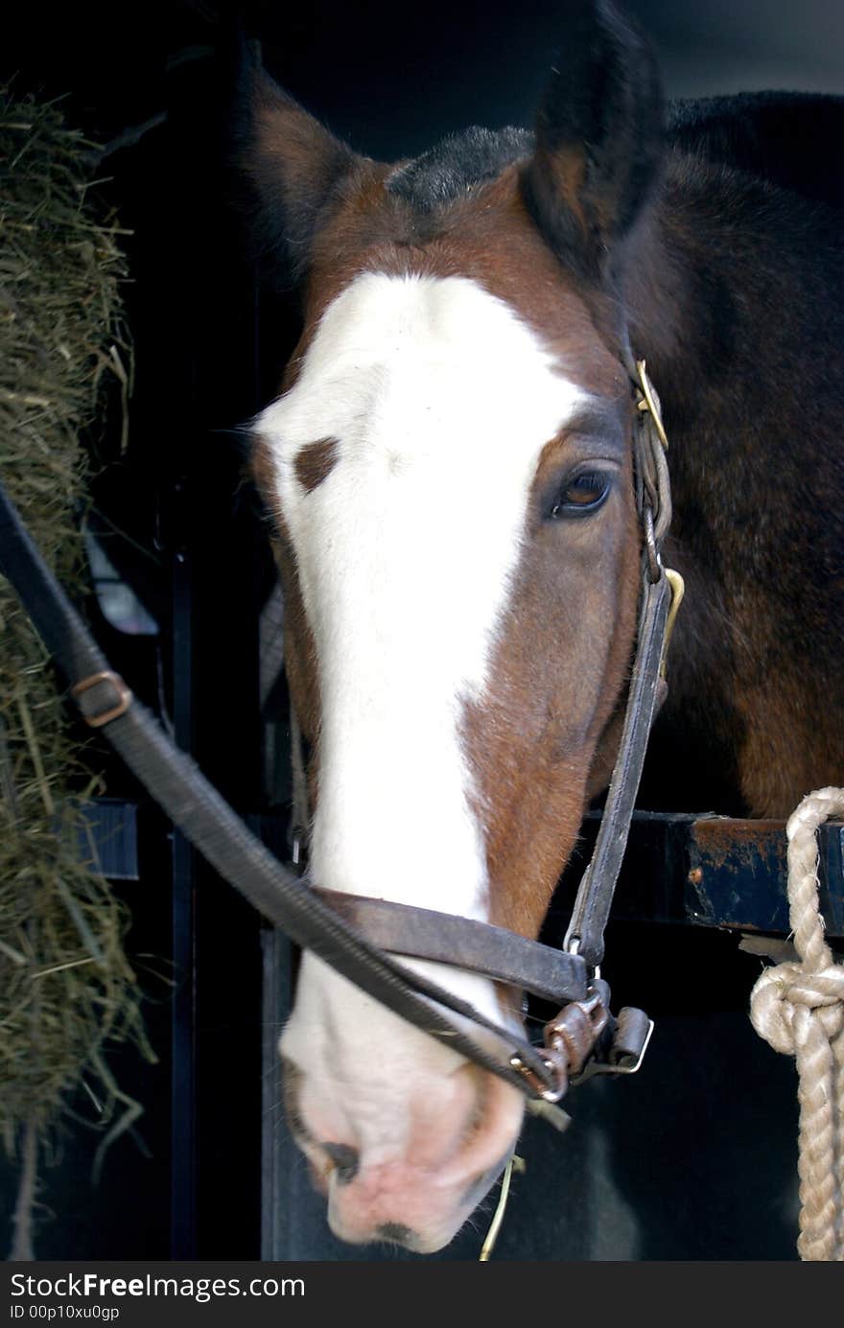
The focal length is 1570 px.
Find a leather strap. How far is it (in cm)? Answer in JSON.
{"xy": [464, 945], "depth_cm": 76.3}
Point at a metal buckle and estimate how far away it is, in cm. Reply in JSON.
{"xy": [613, 1065], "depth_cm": 85.4}
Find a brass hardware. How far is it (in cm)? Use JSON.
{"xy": [672, 613], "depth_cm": 96.7}
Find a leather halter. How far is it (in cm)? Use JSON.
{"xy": [610, 838], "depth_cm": 89.4}
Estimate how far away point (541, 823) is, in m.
0.848
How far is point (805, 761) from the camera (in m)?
1.064
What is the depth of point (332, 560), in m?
0.827
